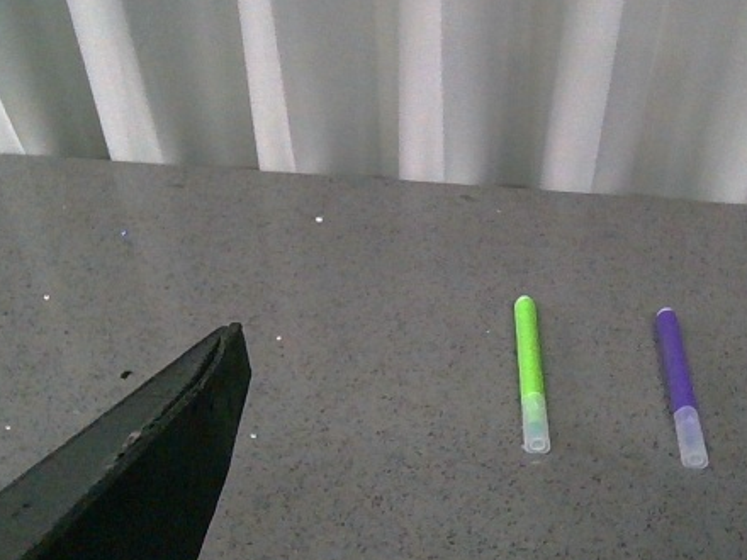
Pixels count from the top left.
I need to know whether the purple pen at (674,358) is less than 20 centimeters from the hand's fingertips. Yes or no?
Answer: No.
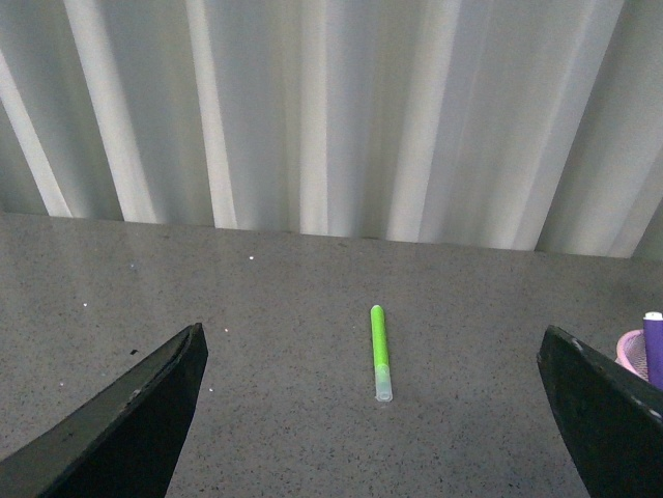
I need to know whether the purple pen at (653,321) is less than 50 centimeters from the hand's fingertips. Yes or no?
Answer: Yes.
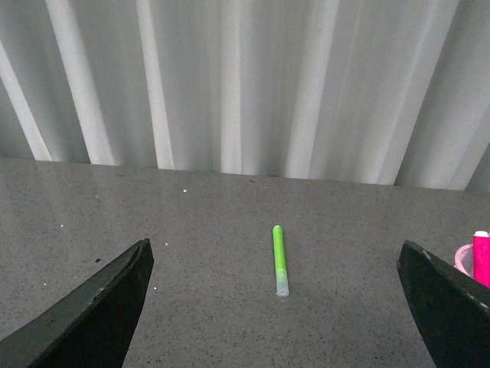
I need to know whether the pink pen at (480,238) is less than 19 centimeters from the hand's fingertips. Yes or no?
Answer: No.
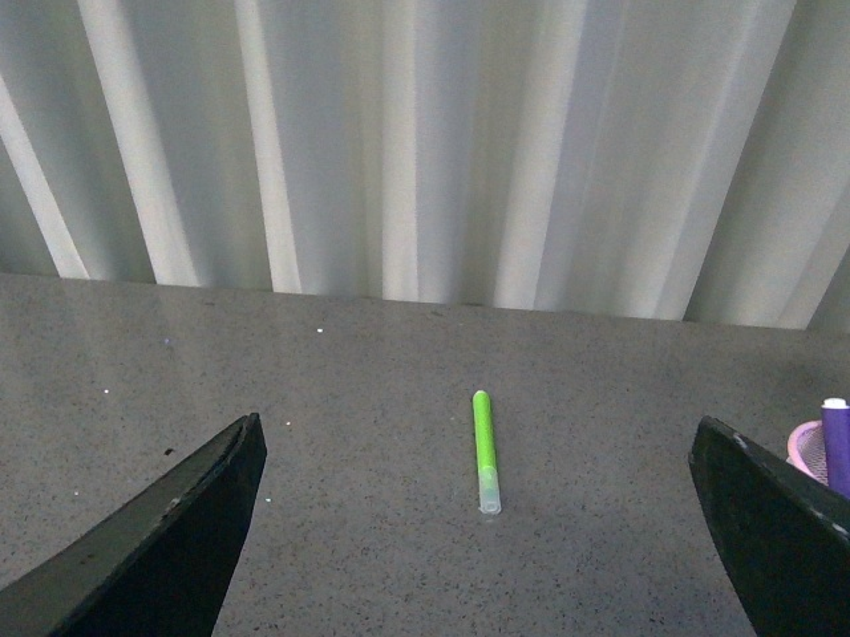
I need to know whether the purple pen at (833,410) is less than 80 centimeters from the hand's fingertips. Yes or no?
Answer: Yes.
